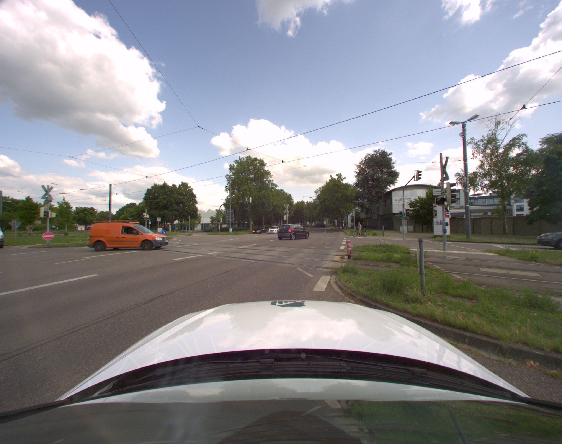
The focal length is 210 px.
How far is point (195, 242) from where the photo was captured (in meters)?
19.6

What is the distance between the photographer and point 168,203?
4916cm

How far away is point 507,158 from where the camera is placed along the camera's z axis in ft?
74.0

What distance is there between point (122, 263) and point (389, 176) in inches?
2032

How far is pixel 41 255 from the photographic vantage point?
11.8 meters

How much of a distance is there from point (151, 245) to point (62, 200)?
3732 cm

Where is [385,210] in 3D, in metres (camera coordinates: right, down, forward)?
(24.37, -2.47, 51.12)

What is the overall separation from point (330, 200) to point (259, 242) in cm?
3232

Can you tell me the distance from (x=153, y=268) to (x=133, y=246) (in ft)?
25.3

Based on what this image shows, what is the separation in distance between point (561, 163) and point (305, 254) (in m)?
25.5

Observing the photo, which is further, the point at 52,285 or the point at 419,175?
the point at 419,175

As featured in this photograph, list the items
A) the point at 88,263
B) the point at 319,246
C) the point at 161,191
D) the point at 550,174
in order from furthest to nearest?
the point at 161,191 → the point at 550,174 → the point at 319,246 → the point at 88,263

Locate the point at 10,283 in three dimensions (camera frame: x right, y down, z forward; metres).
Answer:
(-7.32, 1.66, 5.61)

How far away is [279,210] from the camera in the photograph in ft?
211

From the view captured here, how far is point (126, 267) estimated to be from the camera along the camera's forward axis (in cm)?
762

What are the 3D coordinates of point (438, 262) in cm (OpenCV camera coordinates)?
(587, 159, 805)

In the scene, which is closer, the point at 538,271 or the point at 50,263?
the point at 538,271

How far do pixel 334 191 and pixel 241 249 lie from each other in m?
36.6

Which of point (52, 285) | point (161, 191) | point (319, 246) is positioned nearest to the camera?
point (52, 285)

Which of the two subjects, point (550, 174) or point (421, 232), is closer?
point (550, 174)

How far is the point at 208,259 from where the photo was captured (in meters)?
9.22

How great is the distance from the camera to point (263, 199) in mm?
47089

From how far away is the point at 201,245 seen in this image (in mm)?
16906
